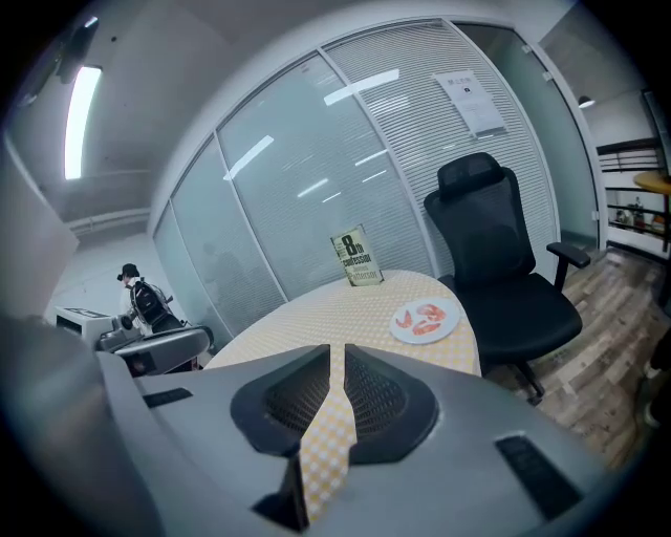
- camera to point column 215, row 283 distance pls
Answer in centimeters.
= 141.7
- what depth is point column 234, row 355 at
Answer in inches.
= 22.2
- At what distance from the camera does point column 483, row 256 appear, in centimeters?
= 60.9
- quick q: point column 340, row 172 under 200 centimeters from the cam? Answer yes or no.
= yes
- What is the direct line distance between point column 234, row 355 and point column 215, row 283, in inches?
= 47.3
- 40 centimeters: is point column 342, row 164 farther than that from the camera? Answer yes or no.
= yes
